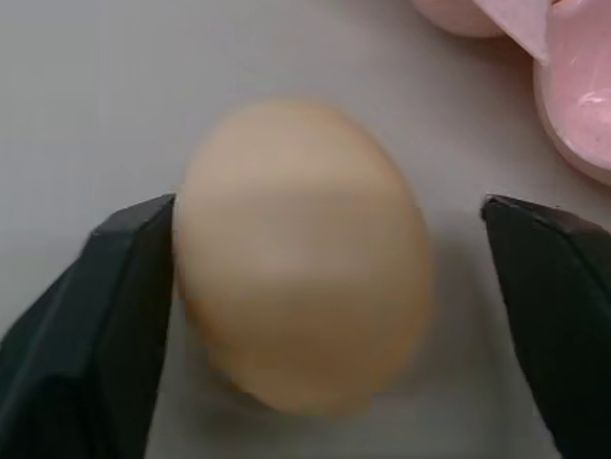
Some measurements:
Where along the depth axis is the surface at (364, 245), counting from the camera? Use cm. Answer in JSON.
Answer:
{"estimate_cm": 8.1}
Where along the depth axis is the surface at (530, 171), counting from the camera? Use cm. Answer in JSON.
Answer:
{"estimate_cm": 11.9}
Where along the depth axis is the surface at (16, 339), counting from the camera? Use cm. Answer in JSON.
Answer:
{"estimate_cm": 6.4}
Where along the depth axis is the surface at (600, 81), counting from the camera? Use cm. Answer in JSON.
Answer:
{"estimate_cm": 11.3}
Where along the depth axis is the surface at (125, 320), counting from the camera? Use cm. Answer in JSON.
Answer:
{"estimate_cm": 7.0}
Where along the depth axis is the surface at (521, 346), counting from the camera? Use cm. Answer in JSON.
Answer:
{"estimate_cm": 8.9}
